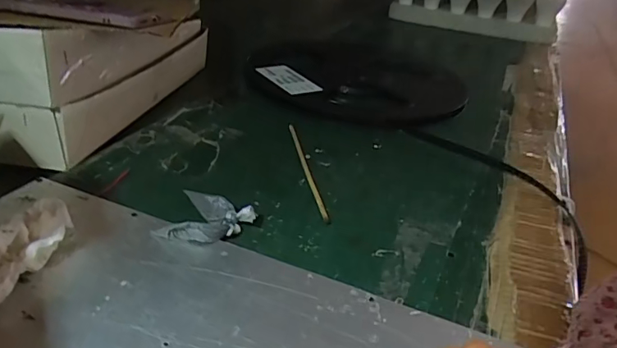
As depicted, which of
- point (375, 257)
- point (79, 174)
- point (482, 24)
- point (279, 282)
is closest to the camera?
point (279, 282)

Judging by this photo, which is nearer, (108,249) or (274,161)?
(108,249)

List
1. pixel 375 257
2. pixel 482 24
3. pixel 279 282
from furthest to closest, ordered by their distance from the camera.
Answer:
pixel 482 24, pixel 375 257, pixel 279 282

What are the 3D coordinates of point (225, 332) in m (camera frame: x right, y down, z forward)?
(-0.049, 0.093, 0.275)

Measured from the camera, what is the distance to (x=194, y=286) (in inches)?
12.00

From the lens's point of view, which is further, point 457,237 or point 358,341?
point 457,237

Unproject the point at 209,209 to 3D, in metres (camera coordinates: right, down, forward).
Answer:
(-0.081, 0.029, 0.382)

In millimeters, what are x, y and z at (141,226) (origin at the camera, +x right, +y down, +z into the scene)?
(-126, 40, 353)

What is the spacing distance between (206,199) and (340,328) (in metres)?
0.163

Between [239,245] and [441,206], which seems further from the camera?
[441,206]

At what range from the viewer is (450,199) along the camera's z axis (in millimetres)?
440

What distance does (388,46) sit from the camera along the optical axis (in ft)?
2.780

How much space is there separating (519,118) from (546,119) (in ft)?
0.119

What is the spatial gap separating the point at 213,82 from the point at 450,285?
0.467 meters

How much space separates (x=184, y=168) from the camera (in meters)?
0.442

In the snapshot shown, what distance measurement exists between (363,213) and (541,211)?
166 mm

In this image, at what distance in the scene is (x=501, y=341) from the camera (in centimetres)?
29.1

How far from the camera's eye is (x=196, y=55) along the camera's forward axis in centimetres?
62.9

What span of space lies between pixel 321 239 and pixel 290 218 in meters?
0.035

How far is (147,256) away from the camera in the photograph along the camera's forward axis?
32.4 centimetres

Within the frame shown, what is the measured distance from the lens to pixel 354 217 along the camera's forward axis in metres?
0.400

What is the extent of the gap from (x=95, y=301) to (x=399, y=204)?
256 millimetres

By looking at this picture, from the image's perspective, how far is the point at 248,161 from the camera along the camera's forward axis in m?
0.466
